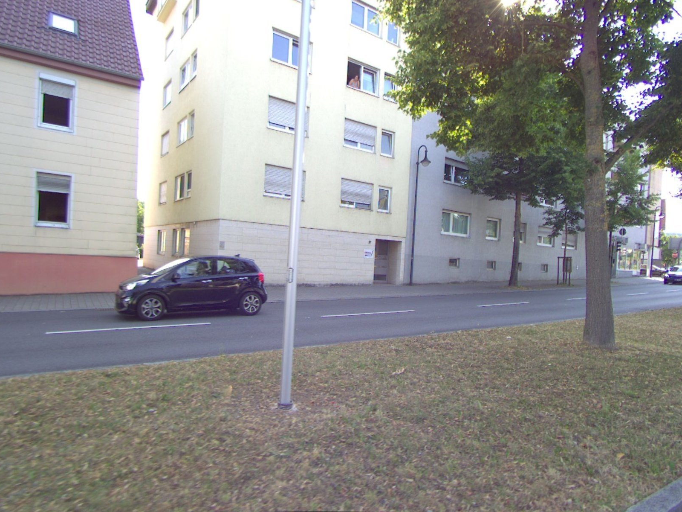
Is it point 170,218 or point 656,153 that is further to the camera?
point 170,218

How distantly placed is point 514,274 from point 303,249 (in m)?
12.7

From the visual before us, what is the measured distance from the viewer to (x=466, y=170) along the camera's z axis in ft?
70.8

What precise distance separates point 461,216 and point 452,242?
6.72ft

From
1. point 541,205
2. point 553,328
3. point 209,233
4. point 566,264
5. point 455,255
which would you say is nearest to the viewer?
point 553,328

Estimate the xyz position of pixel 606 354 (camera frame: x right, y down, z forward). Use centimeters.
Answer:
(383, 136, 623)

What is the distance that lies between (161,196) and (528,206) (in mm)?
23635

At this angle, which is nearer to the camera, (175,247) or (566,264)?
(175,247)

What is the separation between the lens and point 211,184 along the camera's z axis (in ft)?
53.5

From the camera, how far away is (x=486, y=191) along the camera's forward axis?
23.3 m

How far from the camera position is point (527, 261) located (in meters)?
29.5

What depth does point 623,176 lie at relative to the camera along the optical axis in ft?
105

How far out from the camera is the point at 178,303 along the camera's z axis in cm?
961

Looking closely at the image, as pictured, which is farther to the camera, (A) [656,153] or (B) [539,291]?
(B) [539,291]

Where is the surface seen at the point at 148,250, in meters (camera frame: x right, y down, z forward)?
(-11.72, -0.34, 24.98)

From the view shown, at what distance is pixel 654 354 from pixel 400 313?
5.57 meters

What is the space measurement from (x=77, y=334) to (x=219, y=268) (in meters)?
4.43

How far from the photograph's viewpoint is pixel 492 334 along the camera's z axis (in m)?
7.73

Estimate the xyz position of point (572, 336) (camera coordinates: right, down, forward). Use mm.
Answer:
(3864, 1292, 7207)

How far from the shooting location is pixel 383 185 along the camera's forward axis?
20827mm

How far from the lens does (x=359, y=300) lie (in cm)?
1411

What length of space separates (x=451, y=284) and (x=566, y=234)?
16.7m

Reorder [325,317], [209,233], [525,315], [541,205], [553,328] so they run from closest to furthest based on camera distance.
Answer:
1. [553,328]
2. [325,317]
3. [525,315]
4. [209,233]
5. [541,205]
